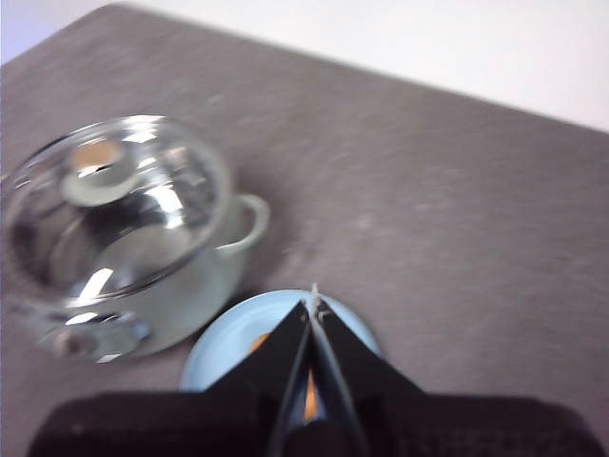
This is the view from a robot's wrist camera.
I'd like the distance from the camera to the plate seen at (224, 357).
a) 0.68 m
b) 0.47 m

b)

Now determine: the point at (216, 14) or the point at (10, 287), which is farther from the camera?
a) the point at (216, 14)
b) the point at (10, 287)

a)

Please report the distance between the lens and the point at (115, 123).
a) 0.15 m
b) 0.49 m
c) 0.27 m
d) 0.08 m

b)

Would you say the point at (226, 277) lies more than 0.23 m from where the camera is?
a) No
b) Yes

b)

